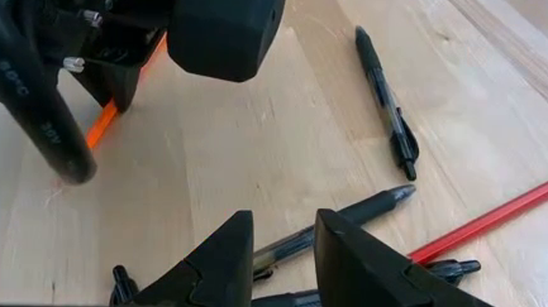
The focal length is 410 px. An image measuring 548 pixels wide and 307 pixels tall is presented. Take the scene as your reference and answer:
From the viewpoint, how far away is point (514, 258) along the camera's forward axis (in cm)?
20.0

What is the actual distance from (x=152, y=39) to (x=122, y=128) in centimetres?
7.3

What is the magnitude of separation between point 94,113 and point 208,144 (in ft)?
0.26

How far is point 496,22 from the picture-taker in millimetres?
336

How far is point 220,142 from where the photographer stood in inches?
9.46

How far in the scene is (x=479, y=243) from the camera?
205mm

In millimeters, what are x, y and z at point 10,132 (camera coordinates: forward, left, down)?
(240, 161, -13)

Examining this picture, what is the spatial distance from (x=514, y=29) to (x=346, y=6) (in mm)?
131

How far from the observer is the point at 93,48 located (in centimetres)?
16.5

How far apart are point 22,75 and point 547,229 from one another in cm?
23.7

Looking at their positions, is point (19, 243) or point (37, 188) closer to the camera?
point (19, 243)

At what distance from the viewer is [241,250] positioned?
78 mm

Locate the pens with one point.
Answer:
(376,206)

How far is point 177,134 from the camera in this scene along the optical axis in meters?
0.24

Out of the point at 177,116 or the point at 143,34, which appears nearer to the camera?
the point at 143,34

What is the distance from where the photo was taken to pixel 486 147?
0.25 meters

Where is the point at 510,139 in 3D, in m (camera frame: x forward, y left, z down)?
(0.251, -0.140, -0.008)

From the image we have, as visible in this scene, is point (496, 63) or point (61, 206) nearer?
point (61, 206)
